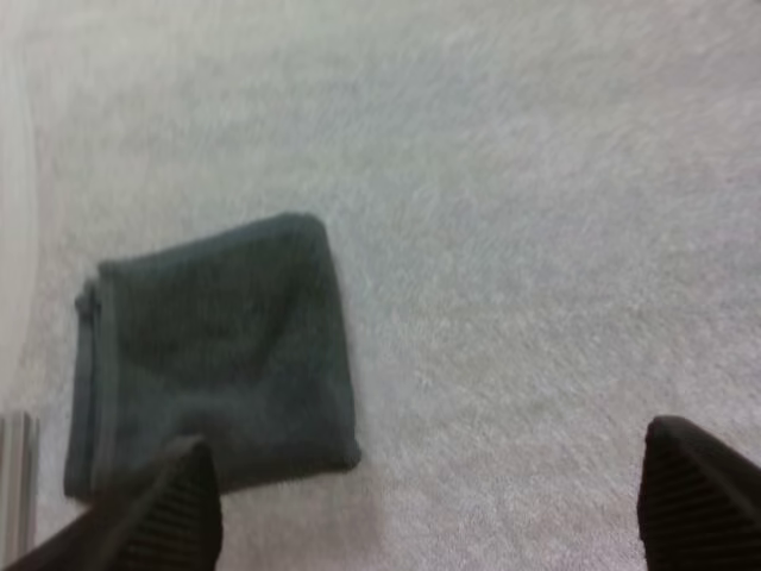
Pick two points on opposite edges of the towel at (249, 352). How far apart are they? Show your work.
Actual size: about 14.7 cm
Edges: (75, 376), (345, 340)
Apparent size = sqrt((345 - 75)^2 + (376 - 340)^2) = 272 px
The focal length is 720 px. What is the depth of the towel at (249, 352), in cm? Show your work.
Distance = focal length * actual size / apparent size = 720 * 14.7 / 272 = 38.9 cm
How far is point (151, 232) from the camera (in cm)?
46.3
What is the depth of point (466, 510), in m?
0.38
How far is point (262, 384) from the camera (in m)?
0.39
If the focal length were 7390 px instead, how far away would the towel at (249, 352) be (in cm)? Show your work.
Distance = focal length * actual size / apparent size = 7390 * 14.7 / 272 = 399.4 cm
